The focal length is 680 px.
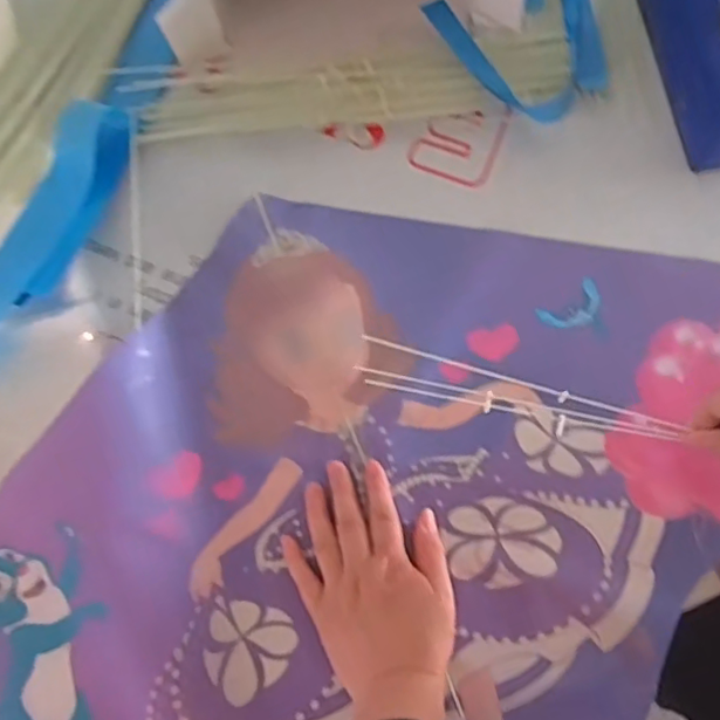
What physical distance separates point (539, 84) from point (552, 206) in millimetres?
107

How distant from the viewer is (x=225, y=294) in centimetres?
56.2

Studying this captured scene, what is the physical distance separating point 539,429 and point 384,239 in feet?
0.642

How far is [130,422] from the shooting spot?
21.00 inches

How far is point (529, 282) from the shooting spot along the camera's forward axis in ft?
1.751

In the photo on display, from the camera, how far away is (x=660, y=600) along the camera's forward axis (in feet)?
1.488

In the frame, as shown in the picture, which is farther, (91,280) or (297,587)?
(91,280)

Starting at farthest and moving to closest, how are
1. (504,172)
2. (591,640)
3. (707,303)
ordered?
(504,172)
(707,303)
(591,640)

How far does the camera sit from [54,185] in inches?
22.68

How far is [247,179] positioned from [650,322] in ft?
1.137

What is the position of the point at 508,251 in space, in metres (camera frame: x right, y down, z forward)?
(0.121, -0.086, 0.545)

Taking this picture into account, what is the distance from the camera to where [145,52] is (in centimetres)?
62.3

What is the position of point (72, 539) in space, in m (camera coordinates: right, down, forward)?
(-0.200, 0.128, 0.500)

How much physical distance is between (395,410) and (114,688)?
27.2 cm

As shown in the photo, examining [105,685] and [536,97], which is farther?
[536,97]

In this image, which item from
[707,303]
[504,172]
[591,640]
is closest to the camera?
[591,640]

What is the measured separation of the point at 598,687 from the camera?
0.441 m

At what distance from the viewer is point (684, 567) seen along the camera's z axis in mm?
455

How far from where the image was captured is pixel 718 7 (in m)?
0.486

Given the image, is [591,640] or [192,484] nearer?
[591,640]

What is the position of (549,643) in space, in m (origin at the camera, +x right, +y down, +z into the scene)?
(0.134, 0.200, 0.457)

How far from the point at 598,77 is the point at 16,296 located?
0.493m

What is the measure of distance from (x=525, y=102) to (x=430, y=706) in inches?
18.59
